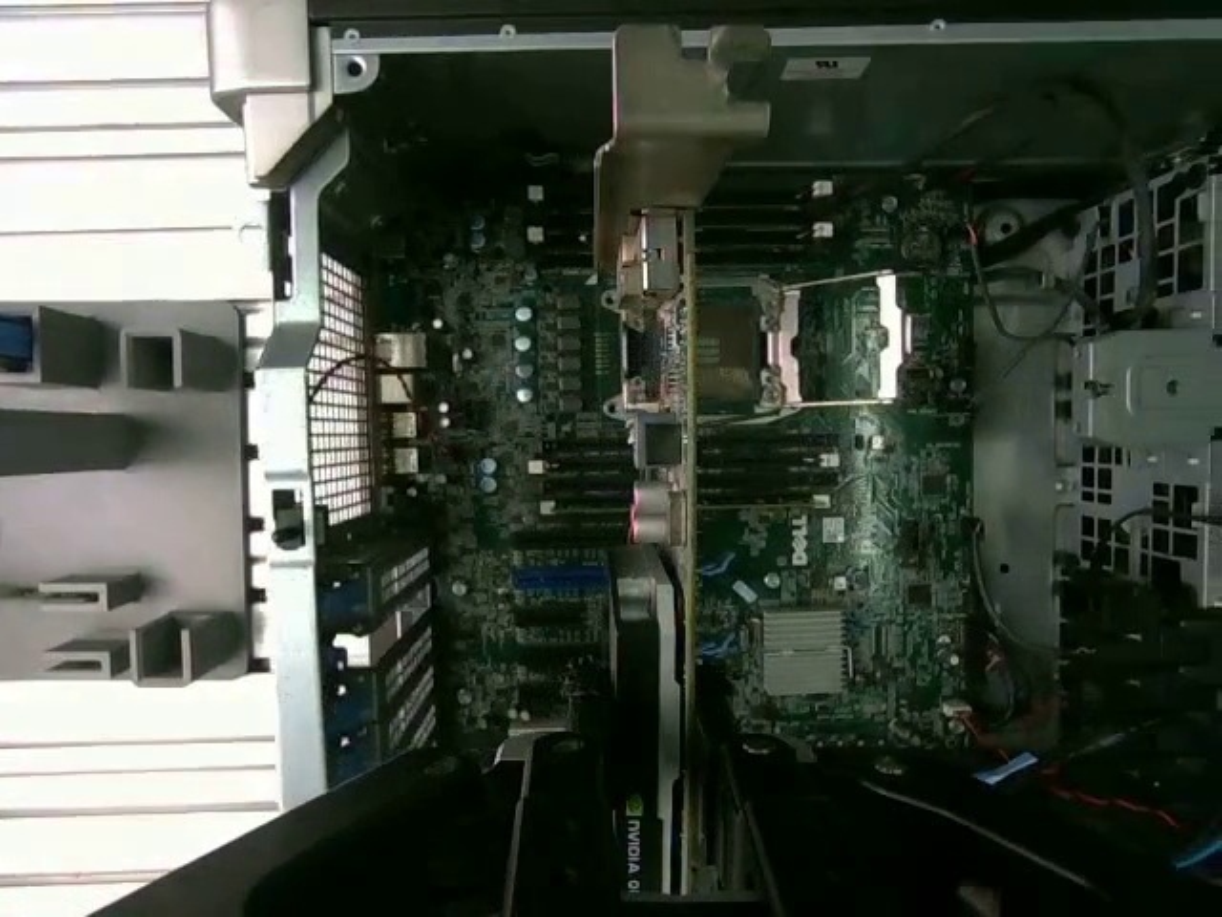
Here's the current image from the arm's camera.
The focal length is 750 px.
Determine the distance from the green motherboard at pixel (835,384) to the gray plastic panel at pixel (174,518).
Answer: Estimated: 36.4 centimetres.
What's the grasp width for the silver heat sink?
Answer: Maybe 4.2 centimetres.
